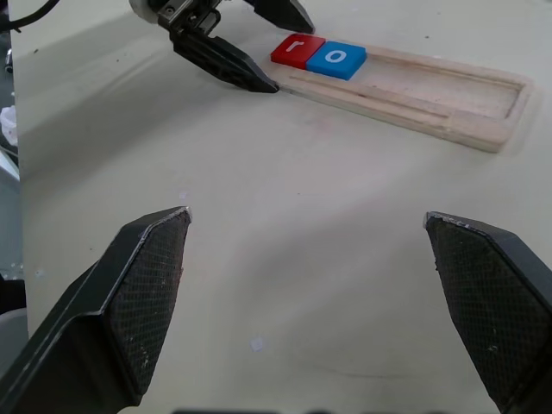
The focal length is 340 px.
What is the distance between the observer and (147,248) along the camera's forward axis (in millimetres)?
72

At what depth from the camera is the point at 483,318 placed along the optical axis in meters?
0.074

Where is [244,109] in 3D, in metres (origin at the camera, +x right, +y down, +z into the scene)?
(-0.018, -0.066, 0.229)

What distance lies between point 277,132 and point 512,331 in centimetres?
16.6

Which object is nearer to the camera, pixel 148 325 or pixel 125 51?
pixel 148 325

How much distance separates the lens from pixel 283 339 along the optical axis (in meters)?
0.139

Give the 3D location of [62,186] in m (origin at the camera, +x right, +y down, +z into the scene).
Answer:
(-0.145, -0.014, 0.234)

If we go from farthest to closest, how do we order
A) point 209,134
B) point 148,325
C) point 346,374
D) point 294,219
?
point 209,134, point 294,219, point 346,374, point 148,325

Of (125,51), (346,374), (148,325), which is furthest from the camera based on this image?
(125,51)

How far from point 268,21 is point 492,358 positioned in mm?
269

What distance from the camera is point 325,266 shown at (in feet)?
0.494

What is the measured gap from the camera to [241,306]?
0.149 m

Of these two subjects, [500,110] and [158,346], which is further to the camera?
[500,110]

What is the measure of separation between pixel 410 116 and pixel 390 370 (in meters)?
0.131

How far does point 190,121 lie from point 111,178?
65 mm

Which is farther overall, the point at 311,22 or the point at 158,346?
the point at 311,22

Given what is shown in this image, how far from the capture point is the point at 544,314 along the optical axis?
2.27 inches

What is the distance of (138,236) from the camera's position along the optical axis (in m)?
0.072

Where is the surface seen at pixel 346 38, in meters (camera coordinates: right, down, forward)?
(0.055, -0.123, 0.247)

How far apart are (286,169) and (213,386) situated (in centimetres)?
11.2

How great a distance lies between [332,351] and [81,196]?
18.6 cm

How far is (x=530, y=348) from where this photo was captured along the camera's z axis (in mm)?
60

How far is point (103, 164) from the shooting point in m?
0.236
